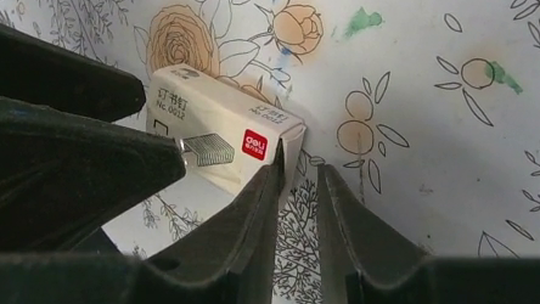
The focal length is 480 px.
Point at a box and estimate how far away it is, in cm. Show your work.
Position in the image: (230, 133)
Opposite edges: (200, 176), (240, 91)
Apparent size = sqrt((240 - 200)^2 + (176 - 91)^2) = 94 px
Actual size: about 3.2 cm
Depth = focal length * actual size / apparent size = 480 * 3.2 / 94 = 16.3 cm
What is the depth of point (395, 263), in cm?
7.5
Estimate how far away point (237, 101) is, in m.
0.158
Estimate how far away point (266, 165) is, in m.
0.141
